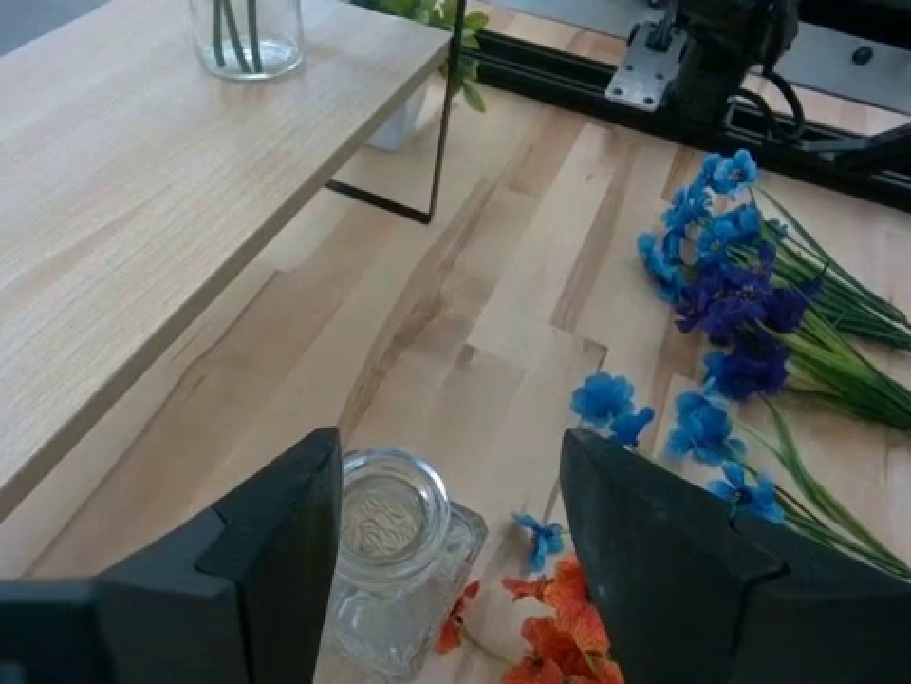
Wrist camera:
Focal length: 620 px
If the vase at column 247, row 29 were stacked directly on top of the jar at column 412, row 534, which way would the vase have to shift sideways in the image: left or right? Answer: right
If the image is rotated 180 degrees, which side of the vase does the jar end up on: left or right? Answer: left
Which is nearer to bumping into the top border of the picture: the vase or the jar? Answer: the vase
Suppose the image is mirrored top-to-bottom; is the jar then positioned lower in it than the vase? Answer: no
